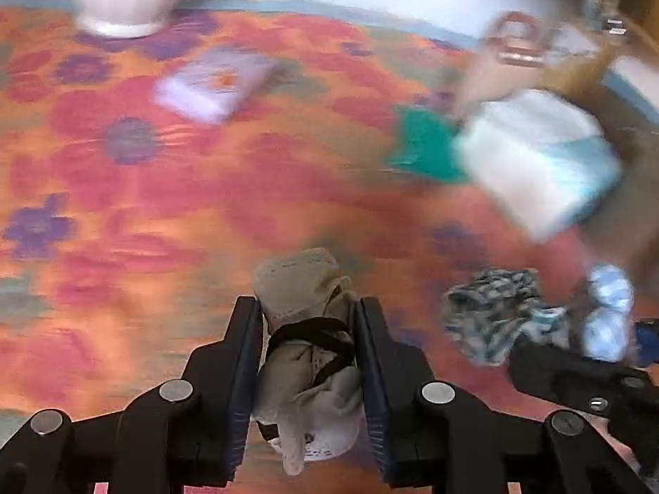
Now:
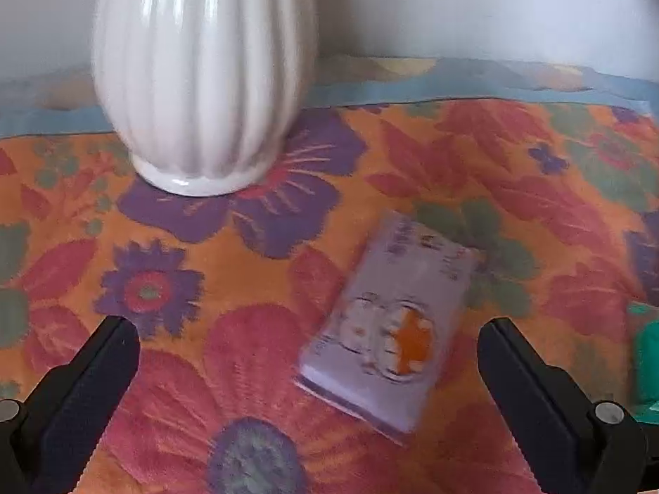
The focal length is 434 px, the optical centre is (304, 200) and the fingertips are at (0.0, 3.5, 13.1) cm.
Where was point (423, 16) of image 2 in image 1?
out of view
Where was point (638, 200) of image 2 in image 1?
[434, 83]
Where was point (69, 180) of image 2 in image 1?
[41, 27]
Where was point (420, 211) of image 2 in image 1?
[251, 54]
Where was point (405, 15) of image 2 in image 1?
out of view
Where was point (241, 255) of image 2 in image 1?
[139, 59]
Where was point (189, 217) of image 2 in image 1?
[112, 44]
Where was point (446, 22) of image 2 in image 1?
out of view
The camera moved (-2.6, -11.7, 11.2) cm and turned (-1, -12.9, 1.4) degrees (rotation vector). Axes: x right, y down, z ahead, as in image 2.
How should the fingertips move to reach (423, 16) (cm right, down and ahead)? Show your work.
Match in image 1: out of view, so can't triangulate
Estimated depth ≈ 29.4 cm
Right of the camera ≈ 8.9 cm
Down from the camera ≈ -13.7 cm
Offset = (right, down, depth) - fingertips = (8.9, -13.7, 29.4) - (0.0, 3.5, 13.1) = (8.9, -17.2, 16.3) cm
Between the fingers? no
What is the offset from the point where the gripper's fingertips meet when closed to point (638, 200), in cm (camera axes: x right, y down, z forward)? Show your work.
Match in image 1: (434, 83)
Lens distortion: too large to triangulate
Estimated depth ≈ 22.4 cm
Right of the camera ≈ 22.2 cm
Down from the camera ≈ 0.0 cm
Offset = (right, down, depth) - fingertips = (22.2, 0.0, 22.4) - (0.0, 3.5, 13.1) = (22.2, -3.5, 9.3) cm
Between the fingers? no
